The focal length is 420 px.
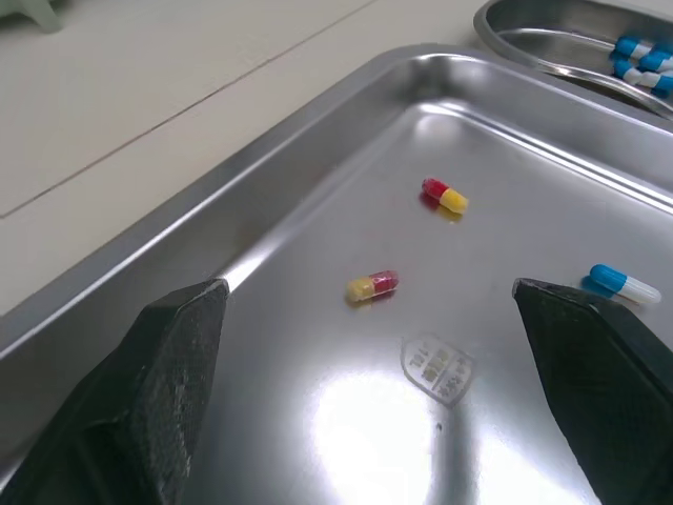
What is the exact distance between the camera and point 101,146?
0.589ft

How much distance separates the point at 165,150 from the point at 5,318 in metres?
0.097

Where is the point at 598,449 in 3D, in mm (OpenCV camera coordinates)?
(44, 34, 70)

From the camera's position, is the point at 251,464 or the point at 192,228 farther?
the point at 192,228

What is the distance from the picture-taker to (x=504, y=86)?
0.205 meters

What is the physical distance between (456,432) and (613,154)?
0.503ft

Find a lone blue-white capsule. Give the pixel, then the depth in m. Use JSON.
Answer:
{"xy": [625, 283], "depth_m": 0.146}

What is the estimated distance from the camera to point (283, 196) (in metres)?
0.159

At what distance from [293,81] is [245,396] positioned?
6.49 inches

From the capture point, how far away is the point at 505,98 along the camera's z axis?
20.6 cm

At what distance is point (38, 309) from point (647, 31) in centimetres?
34.2

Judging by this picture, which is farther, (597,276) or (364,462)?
(597,276)

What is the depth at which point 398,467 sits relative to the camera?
0.111m

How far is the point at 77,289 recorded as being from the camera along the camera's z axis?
0.110 metres

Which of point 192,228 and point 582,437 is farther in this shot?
point 192,228

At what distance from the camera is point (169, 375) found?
6.5cm

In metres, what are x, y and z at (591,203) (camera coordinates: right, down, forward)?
(0.111, -0.021, 0.180)

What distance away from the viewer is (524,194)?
182mm
